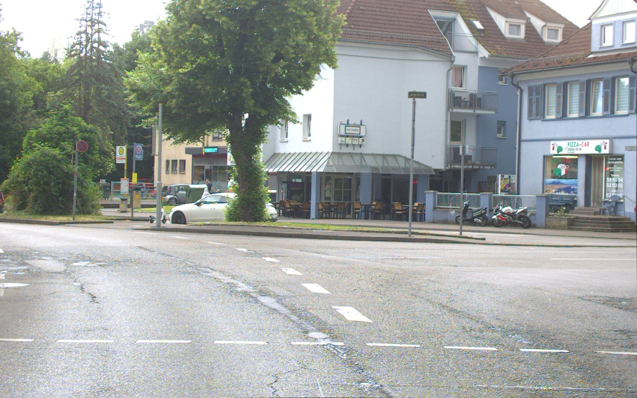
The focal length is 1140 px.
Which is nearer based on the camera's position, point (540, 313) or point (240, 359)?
point (240, 359)

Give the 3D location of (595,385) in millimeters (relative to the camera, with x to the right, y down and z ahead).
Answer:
(2179, 1476, 8862)

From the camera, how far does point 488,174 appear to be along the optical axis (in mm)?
60627

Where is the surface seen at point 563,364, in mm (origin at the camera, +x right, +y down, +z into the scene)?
(2171, 1480, 9998)

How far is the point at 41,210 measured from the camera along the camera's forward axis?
144ft

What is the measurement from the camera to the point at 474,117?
60.2 meters

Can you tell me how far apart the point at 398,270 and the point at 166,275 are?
454 cm

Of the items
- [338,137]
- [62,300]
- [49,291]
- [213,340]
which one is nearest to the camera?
[213,340]

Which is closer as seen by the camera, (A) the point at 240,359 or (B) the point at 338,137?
(A) the point at 240,359

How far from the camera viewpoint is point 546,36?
6311 cm

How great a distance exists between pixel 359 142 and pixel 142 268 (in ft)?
126

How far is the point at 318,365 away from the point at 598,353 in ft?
9.82

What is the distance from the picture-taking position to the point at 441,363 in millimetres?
9649

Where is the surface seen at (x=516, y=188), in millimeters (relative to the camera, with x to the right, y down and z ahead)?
(9416, -293, 53438)

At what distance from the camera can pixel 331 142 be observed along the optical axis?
57535 mm

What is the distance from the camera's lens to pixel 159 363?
928 cm

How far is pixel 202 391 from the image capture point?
8119 mm

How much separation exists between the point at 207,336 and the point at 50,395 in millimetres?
3202

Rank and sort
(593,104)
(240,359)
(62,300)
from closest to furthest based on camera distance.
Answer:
(240,359), (62,300), (593,104)

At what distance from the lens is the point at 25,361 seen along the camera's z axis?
9.29 meters

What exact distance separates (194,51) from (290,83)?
14.4 feet

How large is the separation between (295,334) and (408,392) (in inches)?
128

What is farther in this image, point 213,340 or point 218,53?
point 218,53
